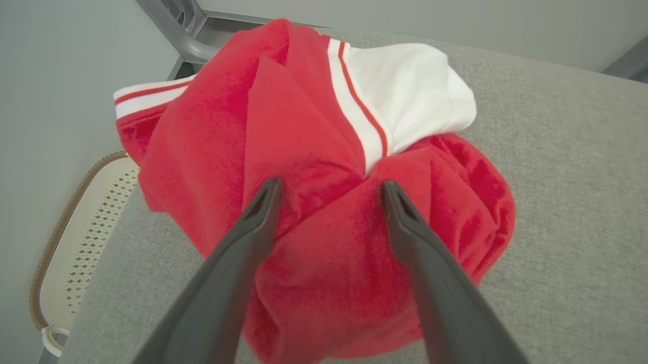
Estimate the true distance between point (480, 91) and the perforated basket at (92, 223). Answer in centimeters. Somewhere around 62.6 centimeters.
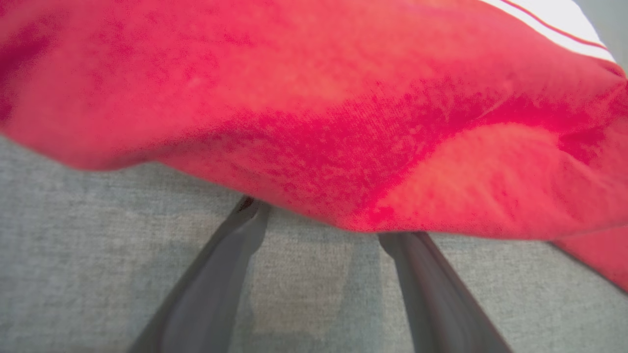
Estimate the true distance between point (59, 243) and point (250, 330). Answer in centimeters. Somewhere around 6.8 centimeters.
